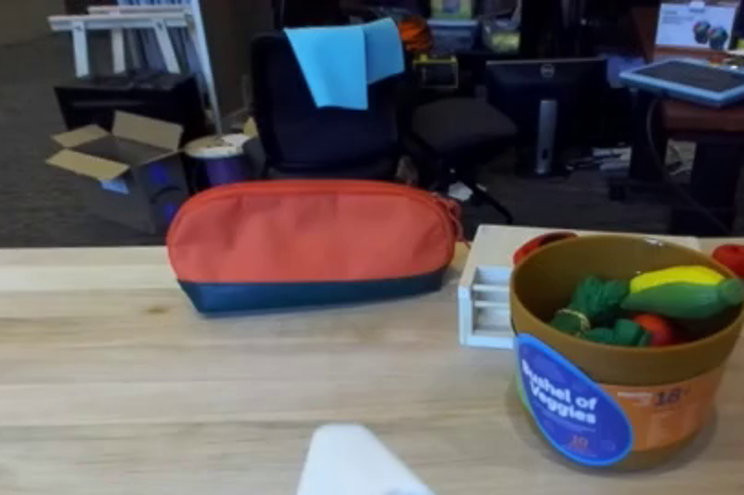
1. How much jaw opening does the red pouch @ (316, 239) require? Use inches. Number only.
4.1
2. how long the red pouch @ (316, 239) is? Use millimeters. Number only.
244
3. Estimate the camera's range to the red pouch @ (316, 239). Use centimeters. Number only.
55.0
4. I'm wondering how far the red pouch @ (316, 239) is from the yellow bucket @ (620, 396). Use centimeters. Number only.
30.1
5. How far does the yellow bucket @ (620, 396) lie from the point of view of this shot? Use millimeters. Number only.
364
